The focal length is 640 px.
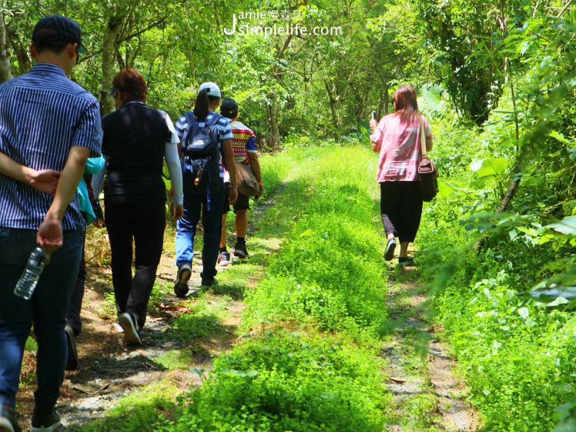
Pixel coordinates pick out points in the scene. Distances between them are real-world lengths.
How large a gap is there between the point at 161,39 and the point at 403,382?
8.58 m

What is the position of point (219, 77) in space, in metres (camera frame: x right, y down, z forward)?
(-1.54, -3.09, 14.32)

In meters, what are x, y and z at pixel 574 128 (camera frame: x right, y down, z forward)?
(2.71, -0.83, 6.17)

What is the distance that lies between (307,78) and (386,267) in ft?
90.9

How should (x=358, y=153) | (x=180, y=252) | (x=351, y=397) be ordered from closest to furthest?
(x=351, y=397) < (x=180, y=252) < (x=358, y=153)

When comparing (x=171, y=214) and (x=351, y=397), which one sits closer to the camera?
(x=351, y=397)

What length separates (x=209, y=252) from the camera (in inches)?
273

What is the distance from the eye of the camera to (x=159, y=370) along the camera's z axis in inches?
186

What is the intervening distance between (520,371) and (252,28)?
19.8 m

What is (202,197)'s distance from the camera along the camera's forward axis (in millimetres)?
6833

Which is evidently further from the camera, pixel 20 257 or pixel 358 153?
pixel 358 153

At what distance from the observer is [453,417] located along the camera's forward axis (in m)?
4.15

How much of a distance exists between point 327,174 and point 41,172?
1468 cm

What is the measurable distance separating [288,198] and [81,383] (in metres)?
10.6

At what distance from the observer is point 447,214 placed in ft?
30.0

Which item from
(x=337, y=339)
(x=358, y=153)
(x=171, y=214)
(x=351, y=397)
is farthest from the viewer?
(x=358, y=153)

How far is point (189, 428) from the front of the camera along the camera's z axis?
3.16 m

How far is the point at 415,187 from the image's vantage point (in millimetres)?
7957

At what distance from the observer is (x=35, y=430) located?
11.1 feet

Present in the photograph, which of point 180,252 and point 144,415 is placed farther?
point 180,252

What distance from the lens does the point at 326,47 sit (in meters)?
29.4

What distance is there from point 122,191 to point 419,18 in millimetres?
13155

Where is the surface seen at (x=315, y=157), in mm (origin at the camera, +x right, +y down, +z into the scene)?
(1065, -2291, 25220)
